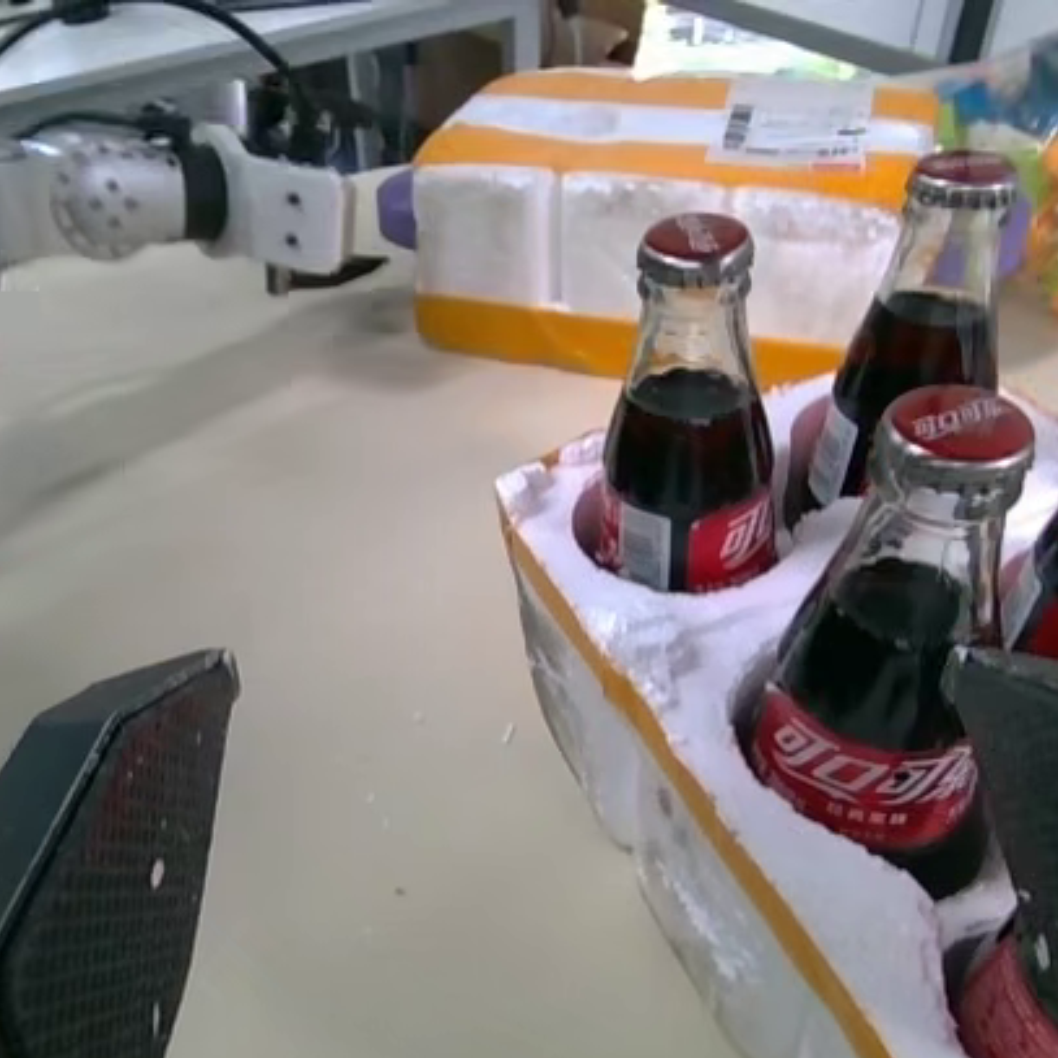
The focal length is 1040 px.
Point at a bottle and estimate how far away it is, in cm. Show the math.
Pixel: (926, 331)
Edges: (861, 326), (993, 387)
Apparent size = √((993 − 861)² + (387 − 326)²) = 145 px
Actual size ≈ 4.1 cm
Depth = focal length × actual size ÷ apparent size = 1040 × 4.1 ÷ 145 = 29.4 cm
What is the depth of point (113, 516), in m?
0.482
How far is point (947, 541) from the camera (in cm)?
19.1
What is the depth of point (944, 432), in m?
0.184
